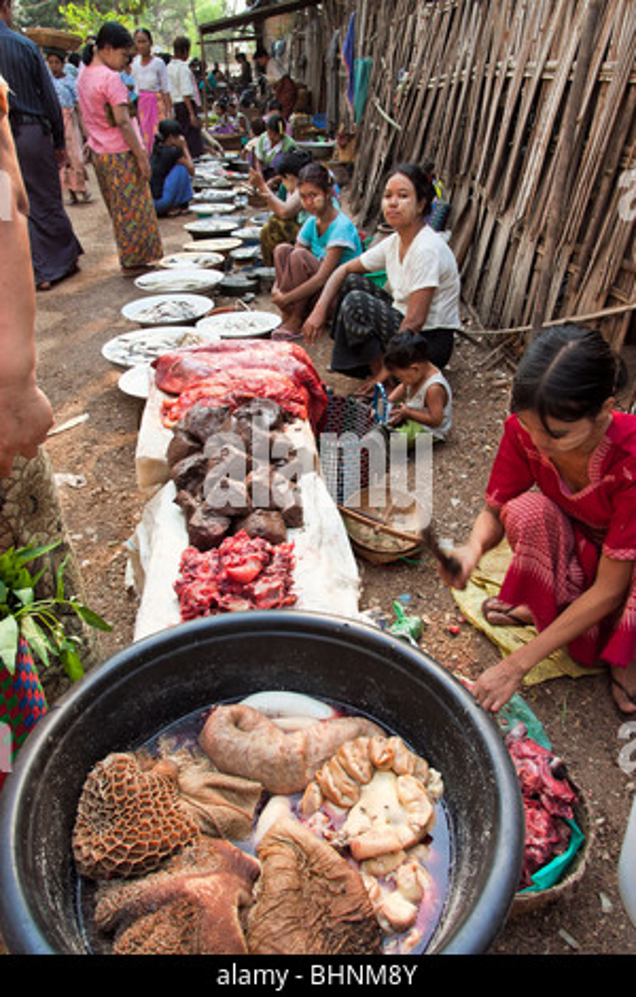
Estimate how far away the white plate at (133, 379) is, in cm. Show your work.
Edges: (139, 363), (139, 400)
True size ≈ 25.3 cm
Apparent size = 400 - 363 = 37 px
Focal length ≈ 650 px
Depth = focal length × true size / apparent size = 650 × 25.3 / 37 = 444.5 cm
